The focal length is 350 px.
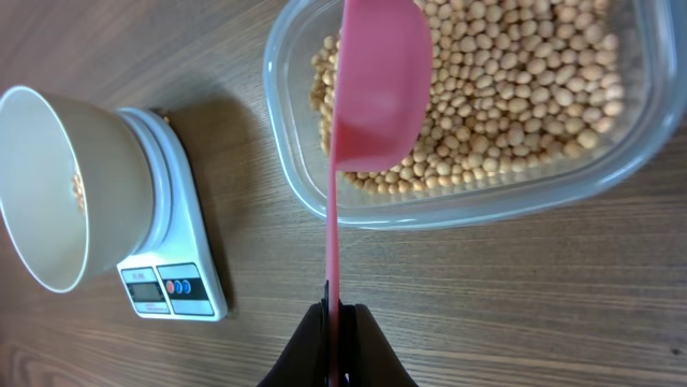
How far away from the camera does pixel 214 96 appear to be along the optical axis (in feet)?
0.991

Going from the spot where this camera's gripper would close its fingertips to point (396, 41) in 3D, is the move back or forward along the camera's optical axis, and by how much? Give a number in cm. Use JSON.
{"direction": "forward", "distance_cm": 1.8}

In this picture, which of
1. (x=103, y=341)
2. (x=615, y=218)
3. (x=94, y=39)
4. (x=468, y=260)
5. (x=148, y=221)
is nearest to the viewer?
(x=615, y=218)

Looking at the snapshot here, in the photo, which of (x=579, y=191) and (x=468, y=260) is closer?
(x=579, y=191)

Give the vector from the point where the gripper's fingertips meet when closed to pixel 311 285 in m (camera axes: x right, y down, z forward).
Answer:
(-0.022, 0.039, 0.182)

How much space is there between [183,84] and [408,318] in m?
0.280

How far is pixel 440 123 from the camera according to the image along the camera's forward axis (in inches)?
6.86

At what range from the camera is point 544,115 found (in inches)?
5.84

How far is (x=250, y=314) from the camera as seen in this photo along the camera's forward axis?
1.048ft

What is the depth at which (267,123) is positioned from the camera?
276 mm

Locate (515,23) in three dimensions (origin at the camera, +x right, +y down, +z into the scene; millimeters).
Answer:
(77, -74, 151)

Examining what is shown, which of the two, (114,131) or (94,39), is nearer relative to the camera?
(114,131)

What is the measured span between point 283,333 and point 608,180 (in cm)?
26.5

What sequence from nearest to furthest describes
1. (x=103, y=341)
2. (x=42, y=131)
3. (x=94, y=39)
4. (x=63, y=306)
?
(x=42, y=131)
(x=94, y=39)
(x=103, y=341)
(x=63, y=306)

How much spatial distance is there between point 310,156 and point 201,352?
0.296 meters

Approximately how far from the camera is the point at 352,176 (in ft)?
0.650

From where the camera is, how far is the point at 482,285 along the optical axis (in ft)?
0.689

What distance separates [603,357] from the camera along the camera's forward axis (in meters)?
0.183

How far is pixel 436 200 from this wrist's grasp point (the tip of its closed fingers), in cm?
7.5

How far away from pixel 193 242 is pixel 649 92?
1.038 ft

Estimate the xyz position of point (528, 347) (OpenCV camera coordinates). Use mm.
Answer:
(110, 90, 202)

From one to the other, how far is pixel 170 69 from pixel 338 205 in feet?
0.825

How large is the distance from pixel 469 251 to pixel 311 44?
0.488ft

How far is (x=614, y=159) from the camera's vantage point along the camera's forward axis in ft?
0.374

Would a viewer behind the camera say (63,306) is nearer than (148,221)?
No

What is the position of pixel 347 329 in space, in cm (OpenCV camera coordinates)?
(0.2, 3.2, 8.2)

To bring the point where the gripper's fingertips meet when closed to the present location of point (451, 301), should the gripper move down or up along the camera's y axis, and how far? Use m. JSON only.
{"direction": "down", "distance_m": 0.034}
